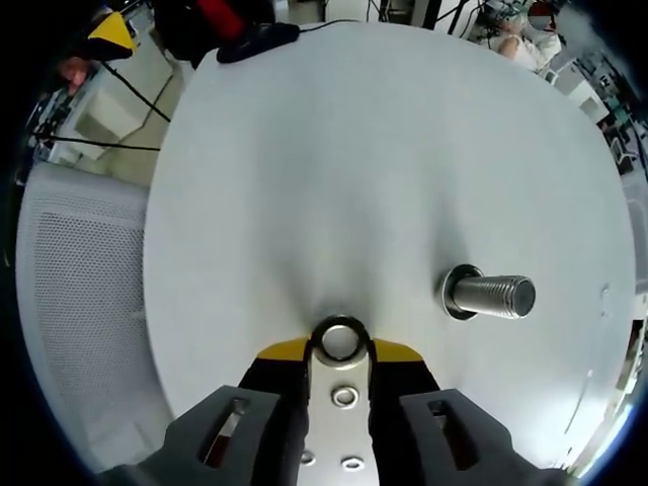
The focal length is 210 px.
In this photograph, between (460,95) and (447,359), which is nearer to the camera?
(447,359)

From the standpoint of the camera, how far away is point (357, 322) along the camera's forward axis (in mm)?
122

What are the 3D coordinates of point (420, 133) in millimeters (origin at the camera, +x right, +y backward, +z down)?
(71, -143, -90)

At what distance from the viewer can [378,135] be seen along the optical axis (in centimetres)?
14.3

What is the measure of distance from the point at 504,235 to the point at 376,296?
11.5 centimetres

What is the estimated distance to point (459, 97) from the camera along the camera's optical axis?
14.9cm

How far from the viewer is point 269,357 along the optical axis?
0.080 meters

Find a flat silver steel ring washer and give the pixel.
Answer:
[341, 339]

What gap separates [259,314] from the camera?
0.128 metres

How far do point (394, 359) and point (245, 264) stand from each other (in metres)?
0.105

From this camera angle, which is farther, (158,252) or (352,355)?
(158,252)

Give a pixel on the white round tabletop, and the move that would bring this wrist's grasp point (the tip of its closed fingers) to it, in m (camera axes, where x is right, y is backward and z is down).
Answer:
(305,152), offset (-0.023, -0.018, -0.130)

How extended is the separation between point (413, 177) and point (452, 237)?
4.9cm

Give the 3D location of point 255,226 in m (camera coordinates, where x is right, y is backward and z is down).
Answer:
(-0.051, -0.137, -0.014)

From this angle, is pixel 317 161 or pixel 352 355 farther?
pixel 317 161

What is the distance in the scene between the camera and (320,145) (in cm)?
14.4

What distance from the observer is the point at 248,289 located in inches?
5.16

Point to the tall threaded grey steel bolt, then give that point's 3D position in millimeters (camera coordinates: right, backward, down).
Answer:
(493, 294), at (70, -72, 20)

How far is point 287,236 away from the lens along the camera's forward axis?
0.135m

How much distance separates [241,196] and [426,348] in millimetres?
164
